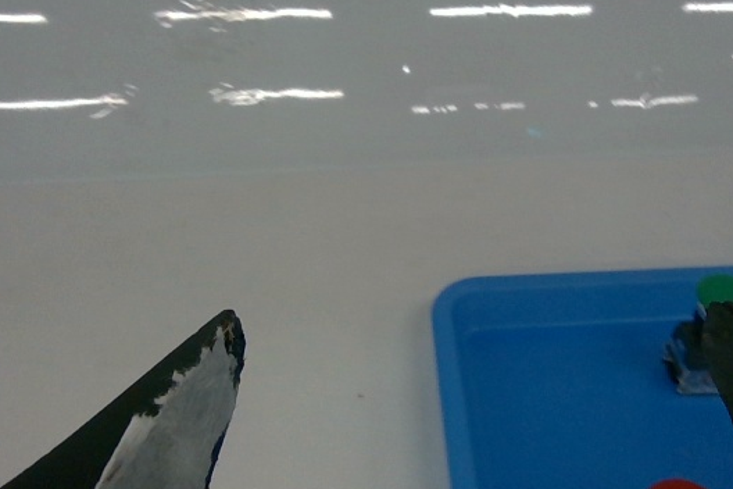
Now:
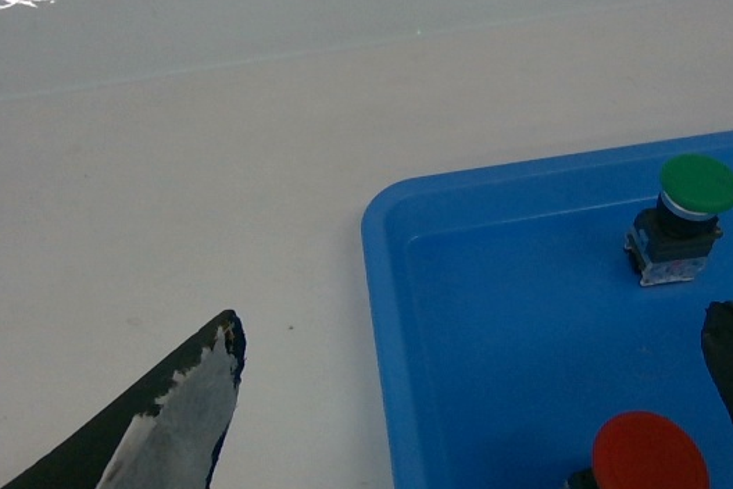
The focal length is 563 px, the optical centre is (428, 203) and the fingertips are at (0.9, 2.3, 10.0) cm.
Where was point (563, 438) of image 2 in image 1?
out of view
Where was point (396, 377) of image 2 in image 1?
[460, 447]
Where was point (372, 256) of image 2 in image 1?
[442, 336]
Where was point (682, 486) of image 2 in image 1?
out of view
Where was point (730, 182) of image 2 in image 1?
out of view
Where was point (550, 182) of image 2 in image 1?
[598, 292]
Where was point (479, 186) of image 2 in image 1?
[536, 289]
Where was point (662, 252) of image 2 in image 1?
[698, 361]
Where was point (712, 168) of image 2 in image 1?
out of view
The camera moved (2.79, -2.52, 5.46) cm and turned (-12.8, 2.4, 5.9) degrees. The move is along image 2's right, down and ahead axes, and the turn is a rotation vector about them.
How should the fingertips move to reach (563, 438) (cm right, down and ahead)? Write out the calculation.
In image 1: out of view, so can't triangulate
Estimated depth: about 26.6 cm
Right of the camera = (x - centre x) * depth / focal length = (563 - 428) * 26.6 / 563 = 6.4 cm
Down from the camera = (y - centre y) * depth / focal length = (438 - 203) * 26.6 / 563 = 11.1 cm
From the fingertips = (right, down, depth) - fingertips = (6.4, 11.1, 26.6) - (0.9, 2.3, 10.0) = (5.5, 8.8, 16.6) cm
If I closed now, would that point be between the fingertips? no
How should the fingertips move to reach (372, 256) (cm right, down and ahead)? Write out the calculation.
In image 1: (442, 336)
Lens distortion: small
Corrected for the turn = (442, 336) rotated by (12.8, -2.4, -5.9) degrees = (425, 207)
Shift in x = 425 - 372 = 53 px
Pixels from centre = 425 - 428 = -3 px
Depth = (focal length * move right - pixels from centre * move ahead) / shift = (563 * 2.79 - (-3) * 5.46) / 53 = (1570.77 - (-16.38)) / 53 = 1587.15 / 53 = 29.9 cm
Right of the camera = (x - centre x) * depth / focal length = (372 - 428) * 29.9 / 563 = -3.0 cm
Down from the camera = (y - centre y) * depth / focal length = (256 - 203) * 29.9 / 563 = 2.8 cm
From the fingertips = (right, down, depth) - fingertips = (-3.0, 2.8, 29.9) - (0.9, 2.3, 10.0) = (-3.9, 0.5, 19.9) cm
If I closed now, would that point be between the fingertips? no
